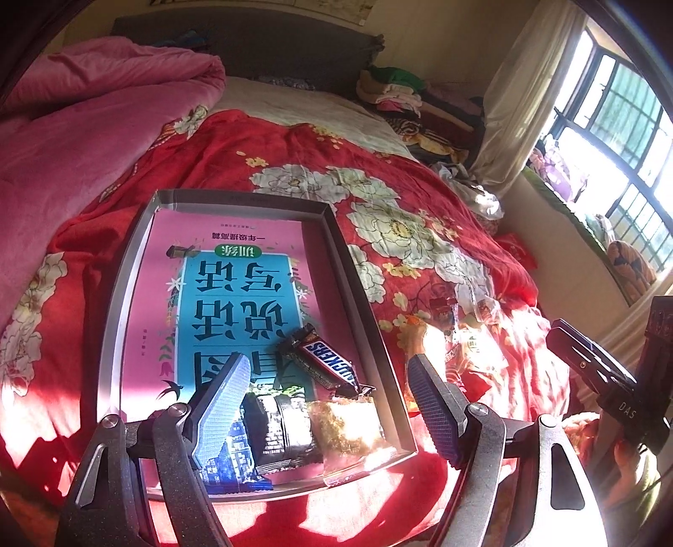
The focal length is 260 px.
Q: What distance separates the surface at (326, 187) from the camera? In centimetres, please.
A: 40.9 cm.
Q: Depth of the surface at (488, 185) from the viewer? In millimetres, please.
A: 1459 mm.
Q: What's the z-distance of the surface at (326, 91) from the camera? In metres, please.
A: 1.546 m.
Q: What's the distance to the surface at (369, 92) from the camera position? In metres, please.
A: 1.419 m.
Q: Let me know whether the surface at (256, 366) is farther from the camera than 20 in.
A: Nope.
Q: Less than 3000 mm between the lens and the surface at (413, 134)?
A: Yep.
